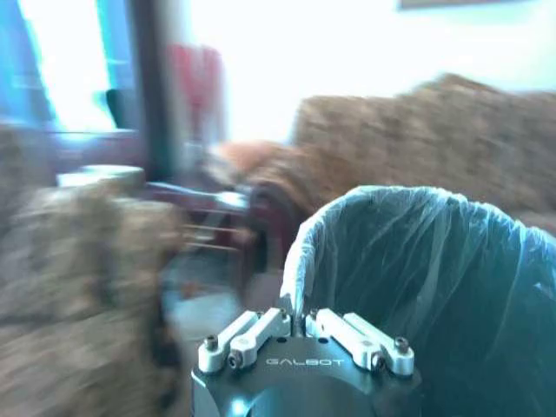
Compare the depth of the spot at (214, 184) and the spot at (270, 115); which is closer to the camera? The spot at (214, 184) is the nearer one.
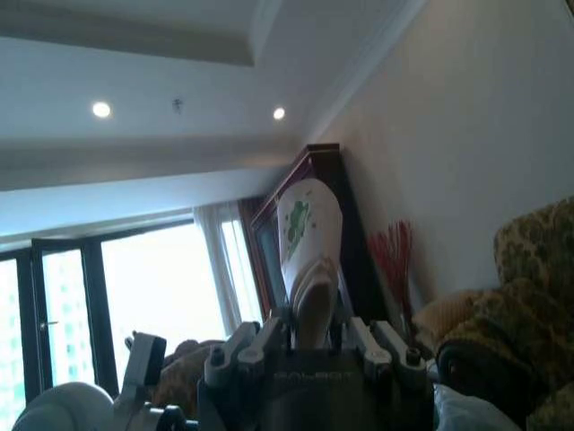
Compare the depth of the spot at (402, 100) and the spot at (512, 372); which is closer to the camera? The spot at (512, 372) is the nearer one.
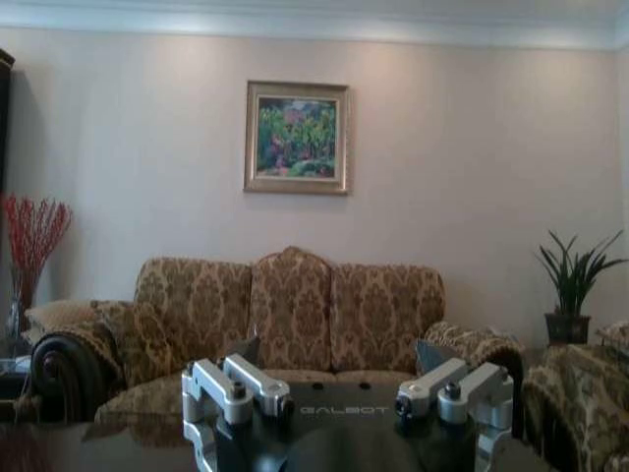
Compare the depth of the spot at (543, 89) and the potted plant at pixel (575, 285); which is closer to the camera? The potted plant at pixel (575, 285) is the nearer one.
